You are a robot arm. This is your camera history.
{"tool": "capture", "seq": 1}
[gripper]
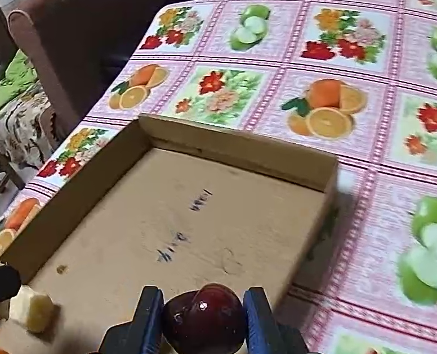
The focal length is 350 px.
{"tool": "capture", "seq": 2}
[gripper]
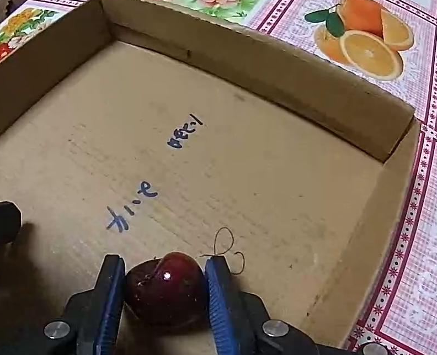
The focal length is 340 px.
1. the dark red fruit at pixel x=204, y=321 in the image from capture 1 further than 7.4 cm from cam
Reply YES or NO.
YES
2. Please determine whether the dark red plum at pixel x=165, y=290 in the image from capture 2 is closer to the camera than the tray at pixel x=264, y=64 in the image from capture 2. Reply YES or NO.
YES
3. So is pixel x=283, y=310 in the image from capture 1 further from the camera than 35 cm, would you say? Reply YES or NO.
NO
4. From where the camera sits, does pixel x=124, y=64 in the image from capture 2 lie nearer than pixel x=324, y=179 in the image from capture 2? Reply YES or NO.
NO
